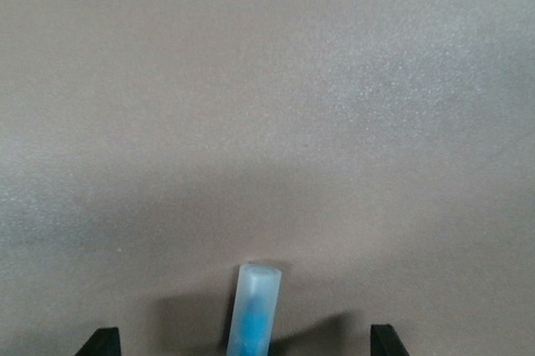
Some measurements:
The vertical component of the blue marker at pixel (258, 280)'s offset from the gripper axis, in the wrist image, is 2 centimetres up.
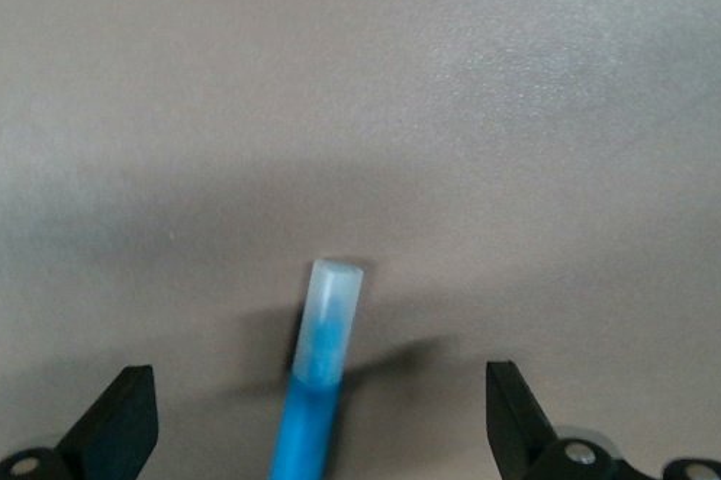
The vertical component of the blue marker's offset from the gripper axis, in the wrist image, is 2 centimetres down.
